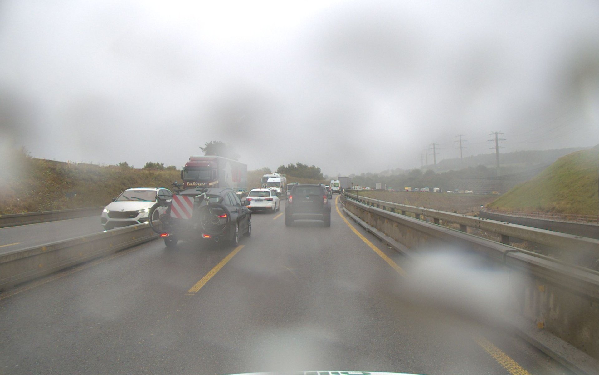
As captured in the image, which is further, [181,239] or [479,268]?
[181,239]

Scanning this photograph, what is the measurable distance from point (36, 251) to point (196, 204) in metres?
3.49

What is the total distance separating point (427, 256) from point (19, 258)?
6.62 metres

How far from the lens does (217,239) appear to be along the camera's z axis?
1102 centimetres

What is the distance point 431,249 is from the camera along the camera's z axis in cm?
850

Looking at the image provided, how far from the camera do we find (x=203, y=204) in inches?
434

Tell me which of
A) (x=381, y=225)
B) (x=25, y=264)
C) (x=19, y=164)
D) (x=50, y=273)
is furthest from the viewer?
(x=19, y=164)

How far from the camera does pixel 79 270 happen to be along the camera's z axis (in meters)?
9.24

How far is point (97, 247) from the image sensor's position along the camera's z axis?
36.3 ft

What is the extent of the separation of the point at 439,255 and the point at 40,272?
21.7 feet

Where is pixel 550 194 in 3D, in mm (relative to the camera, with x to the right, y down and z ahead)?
(2294, 89, 4704)

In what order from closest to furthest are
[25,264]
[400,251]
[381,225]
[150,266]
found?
[25,264] < [150,266] < [400,251] < [381,225]

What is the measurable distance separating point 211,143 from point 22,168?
2782cm

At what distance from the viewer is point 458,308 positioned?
6.60 metres

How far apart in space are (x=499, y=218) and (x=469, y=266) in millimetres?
1235

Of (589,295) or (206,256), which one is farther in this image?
(206,256)

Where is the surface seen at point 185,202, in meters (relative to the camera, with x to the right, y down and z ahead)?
(-2.59, 0.38, 10.94)

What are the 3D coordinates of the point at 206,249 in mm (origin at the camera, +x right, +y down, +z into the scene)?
(-2123, 1334, 10928)

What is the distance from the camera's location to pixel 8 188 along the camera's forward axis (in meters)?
30.7

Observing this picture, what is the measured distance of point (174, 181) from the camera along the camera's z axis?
241 ft

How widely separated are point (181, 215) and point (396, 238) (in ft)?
16.3

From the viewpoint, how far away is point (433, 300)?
6.80 meters

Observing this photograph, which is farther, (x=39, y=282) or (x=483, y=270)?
(x=39, y=282)
